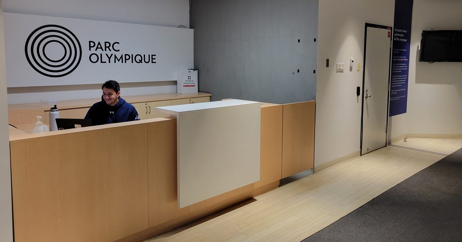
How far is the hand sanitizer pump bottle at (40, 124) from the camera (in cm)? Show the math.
Endpoints: (40, 116), (40, 132)
Physical size ≈ 14.7 cm
Size in pixels = 132 − 116 = 16 px
Focal length ≈ 370 px
Distance from the camera = focal length × physical size / size in pixels = 370 × 14.7 / 16 = 339.9 cm
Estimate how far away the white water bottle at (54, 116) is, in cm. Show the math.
Endpoints: (54, 104), (54, 130)
Physical size ≈ 26.0 cm
Size in pixels = 130 − 104 = 26 px
Distance from the camera = focal length × physical size / size in pixels = 370 × 26.0 / 26 = 370.0 cm
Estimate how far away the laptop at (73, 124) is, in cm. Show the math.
Endpoints: (56, 124), (92, 124)
Physical size ≈ 31.2 cm
Size in pixels = 92 − 56 = 36 px
Distance from the camera = focal length × physical size / size in pixels = 370 × 31.2 / 36 = 320.7 cm
